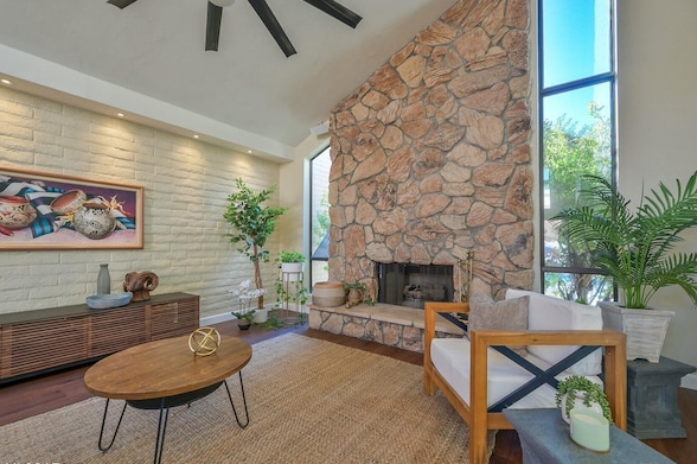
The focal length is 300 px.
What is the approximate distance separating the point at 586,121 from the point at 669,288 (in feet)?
5.53

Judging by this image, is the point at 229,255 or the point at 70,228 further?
the point at 229,255

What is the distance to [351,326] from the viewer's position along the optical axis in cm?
369

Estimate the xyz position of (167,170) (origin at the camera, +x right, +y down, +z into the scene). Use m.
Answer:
(-2.35, -0.79, 3.81)

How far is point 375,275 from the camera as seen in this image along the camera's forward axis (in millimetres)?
4080

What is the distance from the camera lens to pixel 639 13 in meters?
2.70

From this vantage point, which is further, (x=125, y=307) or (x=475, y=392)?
(x=125, y=307)

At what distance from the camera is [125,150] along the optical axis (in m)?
3.42

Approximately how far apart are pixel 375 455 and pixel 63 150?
12.9 feet

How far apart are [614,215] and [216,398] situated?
319 centimetres

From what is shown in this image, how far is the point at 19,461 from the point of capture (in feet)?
4.88

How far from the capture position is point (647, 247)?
2.06 metres

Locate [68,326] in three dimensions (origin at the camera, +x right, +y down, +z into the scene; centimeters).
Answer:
(-251, 85, 257)

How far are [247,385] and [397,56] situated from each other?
416 centimetres

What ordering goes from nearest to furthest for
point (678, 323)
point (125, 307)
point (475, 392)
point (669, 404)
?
point (475, 392) < point (669, 404) < point (678, 323) < point (125, 307)

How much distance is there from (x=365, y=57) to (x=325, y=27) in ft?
2.45

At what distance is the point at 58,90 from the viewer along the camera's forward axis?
2724 mm

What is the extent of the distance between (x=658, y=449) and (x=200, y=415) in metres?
2.76

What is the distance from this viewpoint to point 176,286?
12.6 feet

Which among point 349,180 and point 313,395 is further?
point 349,180

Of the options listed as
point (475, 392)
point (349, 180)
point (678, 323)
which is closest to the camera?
point (475, 392)

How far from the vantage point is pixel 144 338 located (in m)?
3.08

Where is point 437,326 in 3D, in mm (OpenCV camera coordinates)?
(892, 957, 3042)
